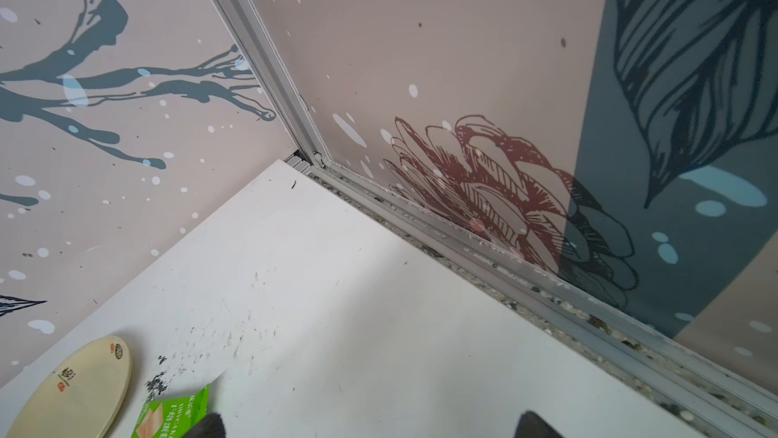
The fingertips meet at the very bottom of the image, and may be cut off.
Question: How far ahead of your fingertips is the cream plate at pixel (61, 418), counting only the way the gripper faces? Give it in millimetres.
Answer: 154 mm.

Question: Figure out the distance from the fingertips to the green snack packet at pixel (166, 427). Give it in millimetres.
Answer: 247 mm.

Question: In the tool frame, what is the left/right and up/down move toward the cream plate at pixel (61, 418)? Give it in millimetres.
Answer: Left by 335 mm, then down by 203 mm.

